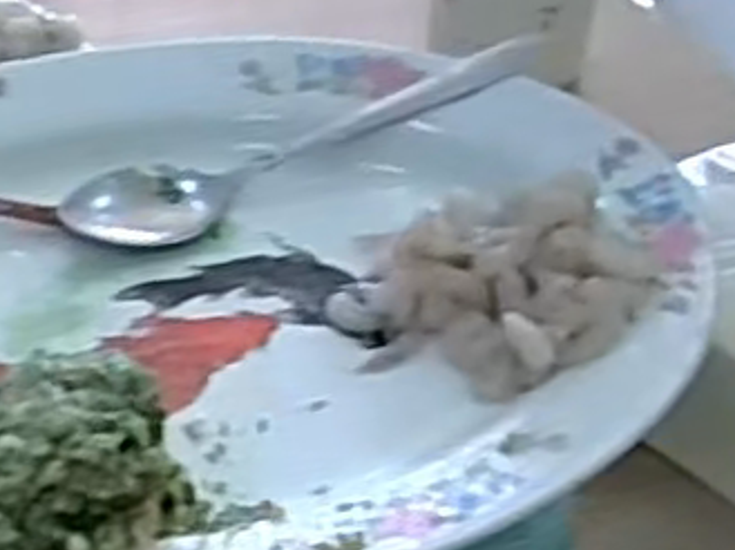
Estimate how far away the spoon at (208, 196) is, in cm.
51.2
